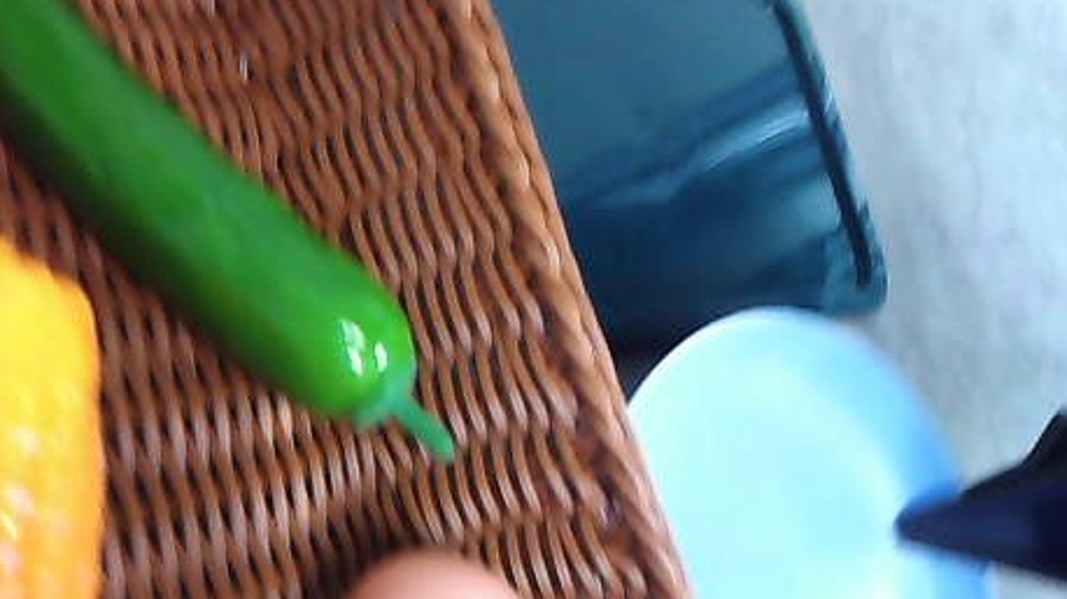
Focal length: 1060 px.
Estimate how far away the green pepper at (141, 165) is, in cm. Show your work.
Real size ~ 2.9 cm
Endpoints: (85, 219), (190, 120)
Size in pixels = sqrt((190 - 85)**2 + (219 - 120)**2) = 144 px
Distance from the camera = focal length * real size / size in pixels = 1060 * 2.9 / 144 = 21.3 cm
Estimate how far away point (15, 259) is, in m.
0.168
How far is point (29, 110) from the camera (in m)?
0.205
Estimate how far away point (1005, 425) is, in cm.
53.6
